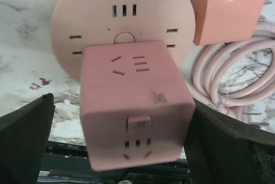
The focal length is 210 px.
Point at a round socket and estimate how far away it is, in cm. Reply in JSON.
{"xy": [123, 6], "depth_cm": 13.0}
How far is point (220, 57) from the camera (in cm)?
19.8
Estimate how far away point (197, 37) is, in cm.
15.7
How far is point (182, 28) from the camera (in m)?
0.145
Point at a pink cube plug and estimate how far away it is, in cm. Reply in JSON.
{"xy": [134, 97], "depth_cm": 10.6}
